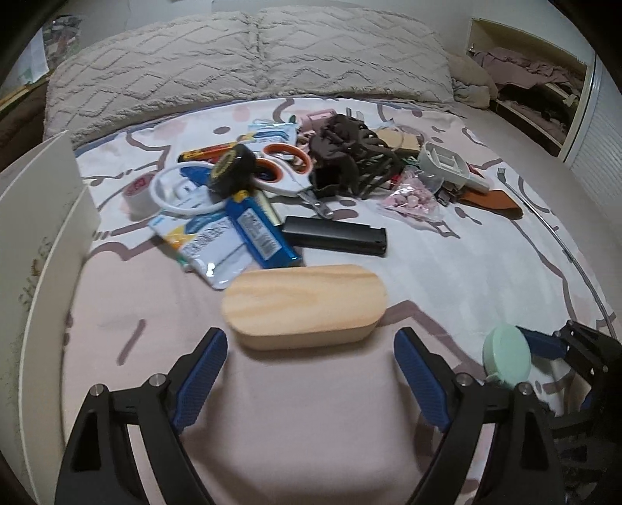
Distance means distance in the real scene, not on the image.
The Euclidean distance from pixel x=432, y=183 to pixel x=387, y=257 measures 0.11 meters.
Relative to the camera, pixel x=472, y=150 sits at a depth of 0.33 meters.
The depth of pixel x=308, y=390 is 0.11 meters.
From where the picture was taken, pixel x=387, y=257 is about 0.17 meters away.
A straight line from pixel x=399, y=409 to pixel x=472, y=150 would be 0.45 meters long.
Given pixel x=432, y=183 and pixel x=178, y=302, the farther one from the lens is pixel x=432, y=183.
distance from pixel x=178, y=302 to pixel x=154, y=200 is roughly 0.09 meters
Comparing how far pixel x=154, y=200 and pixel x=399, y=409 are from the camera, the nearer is pixel x=399, y=409.
